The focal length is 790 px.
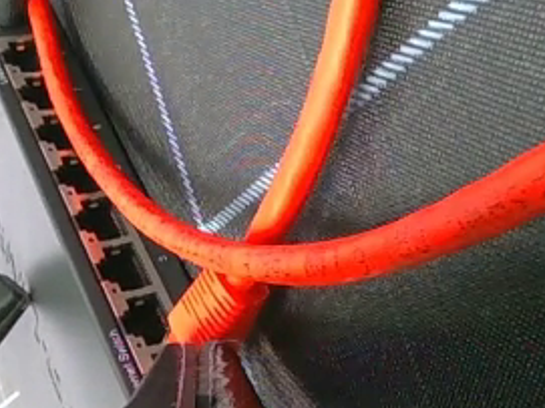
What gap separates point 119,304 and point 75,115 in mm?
48

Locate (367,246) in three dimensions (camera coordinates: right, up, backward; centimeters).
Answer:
(1.2, -0.5, -9.9)

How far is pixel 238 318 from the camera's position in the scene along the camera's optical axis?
14.0 centimetres

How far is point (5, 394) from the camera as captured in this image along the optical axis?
414 mm

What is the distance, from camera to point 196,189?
167mm

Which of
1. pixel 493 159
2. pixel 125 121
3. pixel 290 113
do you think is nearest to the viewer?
pixel 493 159

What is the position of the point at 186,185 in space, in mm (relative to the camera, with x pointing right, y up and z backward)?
(-19, 4, -172)

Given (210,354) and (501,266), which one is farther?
(210,354)

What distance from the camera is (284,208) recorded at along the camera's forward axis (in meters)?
0.123

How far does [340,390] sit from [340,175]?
37 mm

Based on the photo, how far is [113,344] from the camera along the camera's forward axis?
0.539 feet

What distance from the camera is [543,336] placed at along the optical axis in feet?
0.309

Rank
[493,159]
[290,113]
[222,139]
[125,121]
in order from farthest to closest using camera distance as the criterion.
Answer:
1. [125,121]
2. [222,139]
3. [290,113]
4. [493,159]

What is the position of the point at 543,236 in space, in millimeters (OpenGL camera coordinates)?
(31, -4, -92)

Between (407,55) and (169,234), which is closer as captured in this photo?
(407,55)

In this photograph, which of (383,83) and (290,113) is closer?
(383,83)

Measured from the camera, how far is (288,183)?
0.121 meters

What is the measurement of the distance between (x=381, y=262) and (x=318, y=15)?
0.141 ft

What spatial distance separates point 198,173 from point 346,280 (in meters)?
0.068

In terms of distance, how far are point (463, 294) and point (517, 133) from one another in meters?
0.023

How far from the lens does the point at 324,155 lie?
118mm

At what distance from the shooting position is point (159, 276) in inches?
6.80

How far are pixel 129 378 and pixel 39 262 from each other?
0.052 meters
